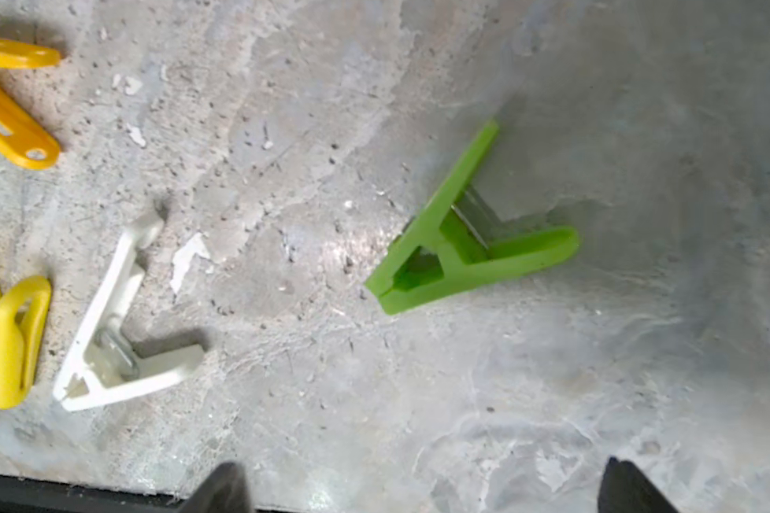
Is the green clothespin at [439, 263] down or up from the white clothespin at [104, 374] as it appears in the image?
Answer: up
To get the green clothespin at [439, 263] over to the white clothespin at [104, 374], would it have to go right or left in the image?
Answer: left
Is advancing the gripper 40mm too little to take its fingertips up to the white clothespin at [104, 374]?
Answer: Yes.
